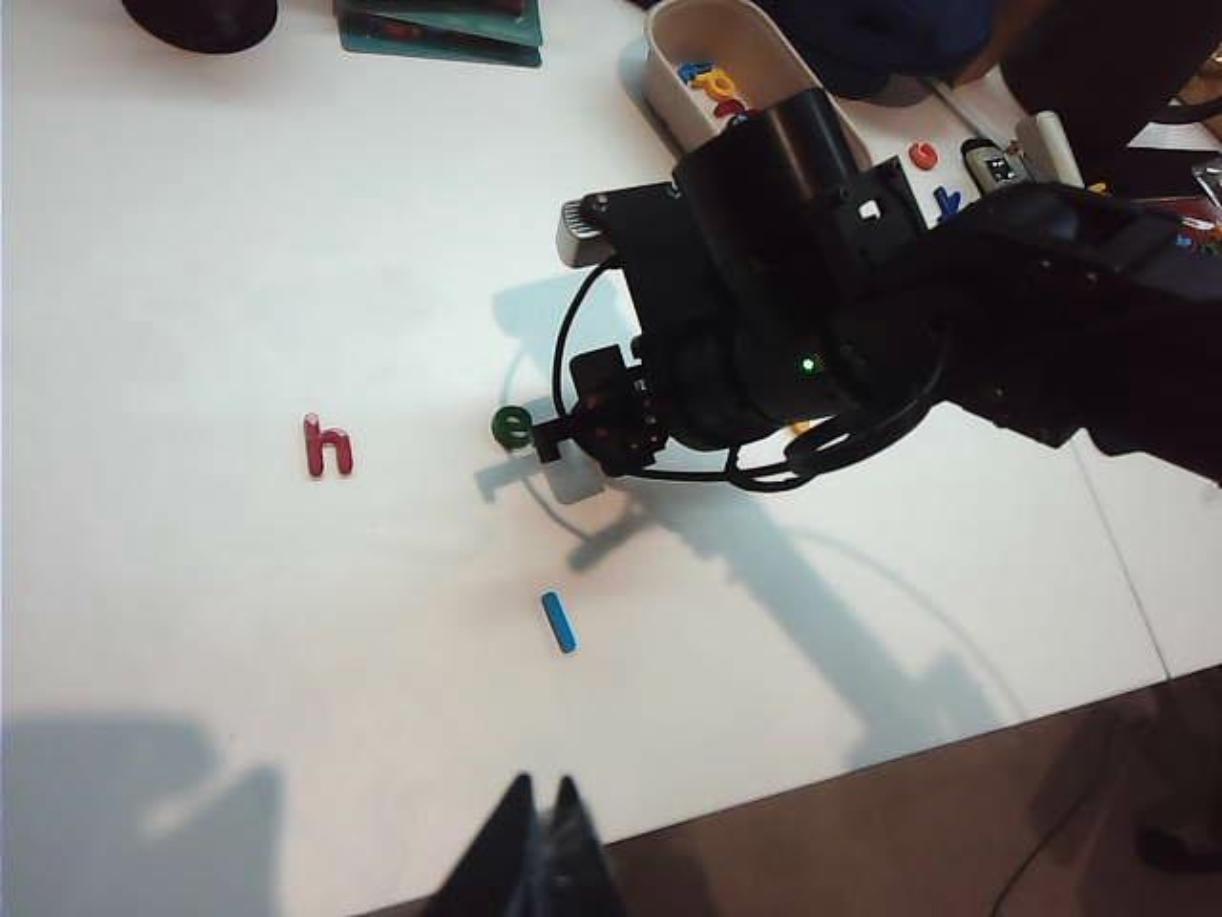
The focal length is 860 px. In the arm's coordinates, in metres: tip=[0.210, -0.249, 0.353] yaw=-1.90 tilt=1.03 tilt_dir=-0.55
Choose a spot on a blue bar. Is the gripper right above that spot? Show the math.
Blue bar: at (554, 610)
Spot straight below the gripper: (337, 883)
Error right in the image ≈ 0.084 m
Error up in the image ≈ 0.127 m
Image right, in the arm's axes = (cos(yaw), sin(yaw)) = (cos(-1.90), sin(-1.90)) = (-0.323, -0.946)
Image up, in the arm's axes = (-sin(yaw), cos(yaw)) = (0.946, -0.323)
Move = error right × image right + error up × image up = 0.084 × (-0.323, -0.946) + 0.127 × (0.946, -0.323) = (0.093, -0.120) m
New position = tip + move = (0.210, -0.249) + (0.093, -0.120) = (0.303, -0.369) m
Distance to move = √(0.093² + (-0.120)²) = 0.152 m
Lined up (within 0.02 m)? 0.152 ≥ 0.02, so no
